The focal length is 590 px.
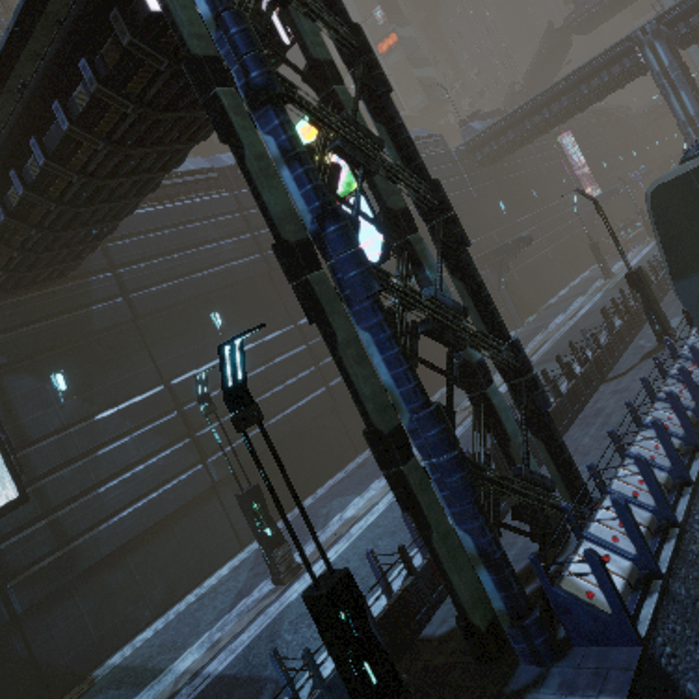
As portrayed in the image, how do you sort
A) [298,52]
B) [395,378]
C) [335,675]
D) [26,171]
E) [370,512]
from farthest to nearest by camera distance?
[298,52], [370,512], [26,171], [335,675], [395,378]

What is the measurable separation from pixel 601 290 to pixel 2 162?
2982 centimetres

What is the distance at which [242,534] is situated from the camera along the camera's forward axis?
21.1 meters

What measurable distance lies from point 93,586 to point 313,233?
1411cm

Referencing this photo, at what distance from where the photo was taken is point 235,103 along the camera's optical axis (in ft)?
27.6

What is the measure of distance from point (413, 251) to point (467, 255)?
3.34 ft

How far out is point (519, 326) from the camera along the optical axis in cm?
3484

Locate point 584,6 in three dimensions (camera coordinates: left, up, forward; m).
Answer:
(-22.29, 32.52, 50.38)

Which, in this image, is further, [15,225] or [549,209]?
[549,209]

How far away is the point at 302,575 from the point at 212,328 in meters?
9.71

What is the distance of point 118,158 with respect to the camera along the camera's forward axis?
39.5 ft

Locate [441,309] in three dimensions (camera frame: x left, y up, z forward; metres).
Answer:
(-1.41, 0.64, 8.86)

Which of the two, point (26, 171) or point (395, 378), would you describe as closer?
point (395, 378)

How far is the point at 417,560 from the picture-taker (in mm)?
13330

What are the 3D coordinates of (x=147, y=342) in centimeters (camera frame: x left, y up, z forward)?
(657, 39, 2064)

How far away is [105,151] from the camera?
1170cm

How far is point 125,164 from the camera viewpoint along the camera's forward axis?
489 inches

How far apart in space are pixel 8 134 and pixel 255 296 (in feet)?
40.6

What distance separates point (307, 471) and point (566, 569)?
15.5m

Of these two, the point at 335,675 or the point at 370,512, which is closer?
the point at 335,675

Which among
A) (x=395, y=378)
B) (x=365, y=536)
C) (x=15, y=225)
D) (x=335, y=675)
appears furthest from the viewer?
(x=365, y=536)

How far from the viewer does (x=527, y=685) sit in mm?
8232

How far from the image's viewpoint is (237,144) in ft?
27.7
